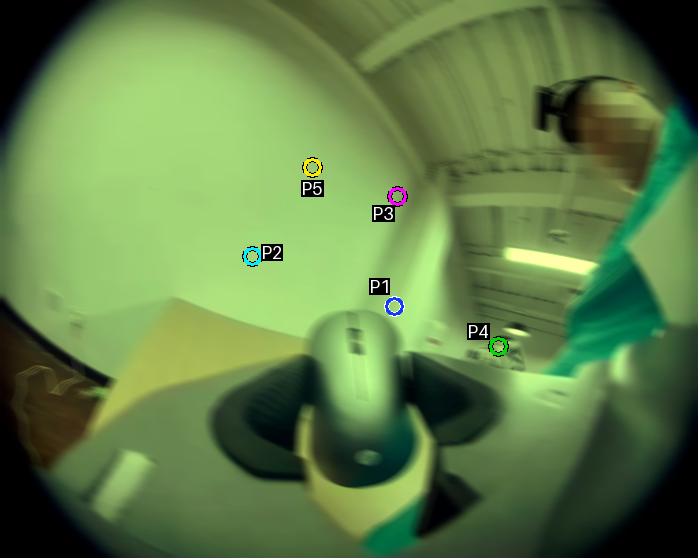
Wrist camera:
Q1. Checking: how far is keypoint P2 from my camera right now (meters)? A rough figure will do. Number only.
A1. 0.79

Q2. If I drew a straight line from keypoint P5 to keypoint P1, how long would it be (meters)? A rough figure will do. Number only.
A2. 1.18

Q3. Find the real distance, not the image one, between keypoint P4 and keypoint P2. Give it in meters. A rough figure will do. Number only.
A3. 1.01

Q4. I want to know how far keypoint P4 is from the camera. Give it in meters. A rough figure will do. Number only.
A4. 0.26

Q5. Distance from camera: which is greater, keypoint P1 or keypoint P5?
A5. keypoint P1

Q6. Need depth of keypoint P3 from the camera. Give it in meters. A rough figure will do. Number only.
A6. 1.43

